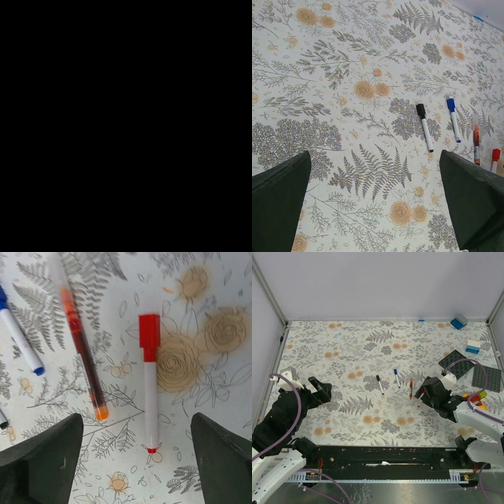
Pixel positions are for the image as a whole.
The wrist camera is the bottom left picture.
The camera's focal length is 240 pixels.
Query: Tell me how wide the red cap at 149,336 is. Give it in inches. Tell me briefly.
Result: Edge to edge, the red cap at 149,336 spans 0.6 inches.
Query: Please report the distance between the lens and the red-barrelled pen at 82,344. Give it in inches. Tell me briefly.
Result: The depth of the red-barrelled pen at 82,344 is 7.9 inches.
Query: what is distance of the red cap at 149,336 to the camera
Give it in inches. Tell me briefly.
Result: The depth of the red cap at 149,336 is 6.7 inches.
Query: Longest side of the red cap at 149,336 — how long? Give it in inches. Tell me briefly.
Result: In real life, the red cap at 149,336 is about 1.3 inches long.
